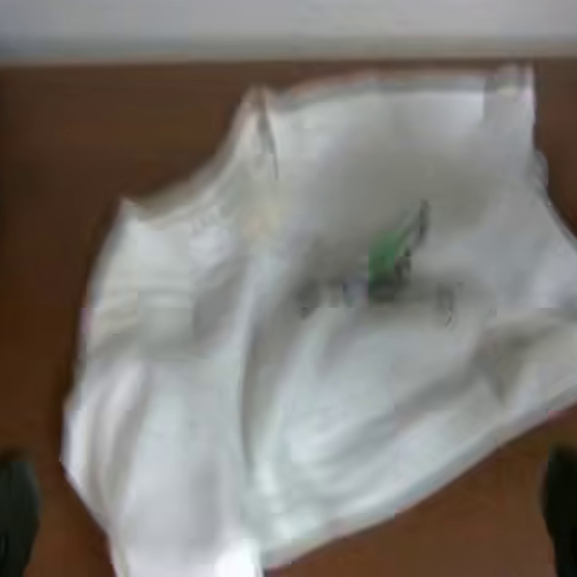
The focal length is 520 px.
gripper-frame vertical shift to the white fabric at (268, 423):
down 14 centimetres
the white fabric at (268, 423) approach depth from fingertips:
18 centimetres
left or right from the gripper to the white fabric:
left
